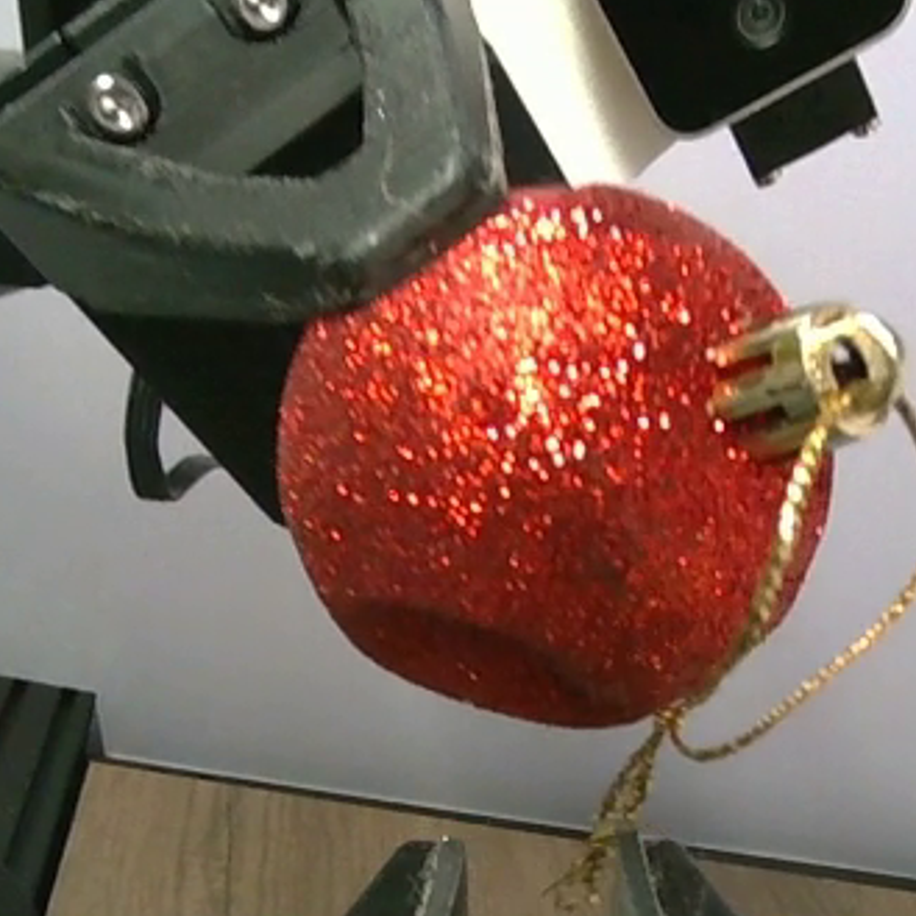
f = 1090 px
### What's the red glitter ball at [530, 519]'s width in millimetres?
41

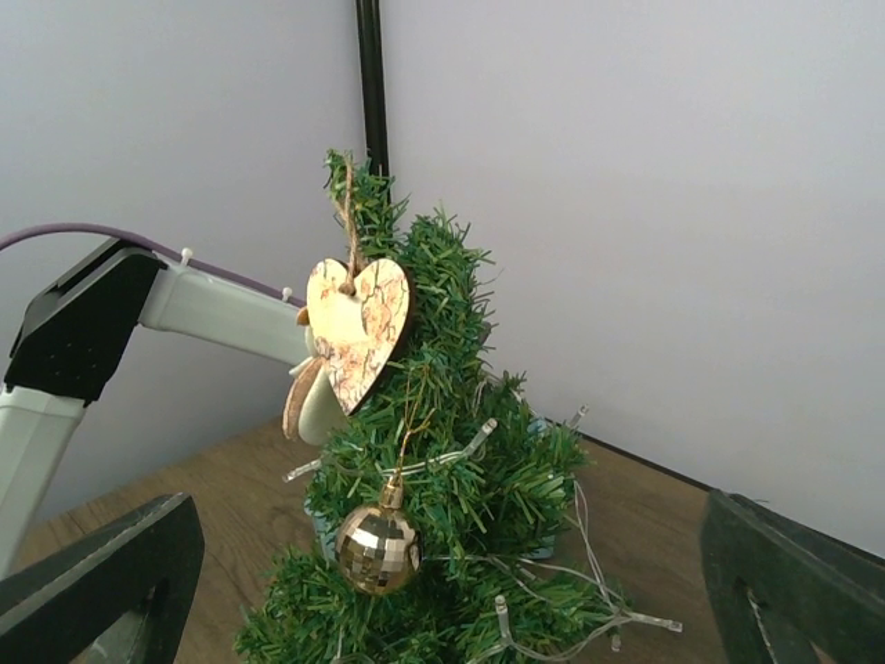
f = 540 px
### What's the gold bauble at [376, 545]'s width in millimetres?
34

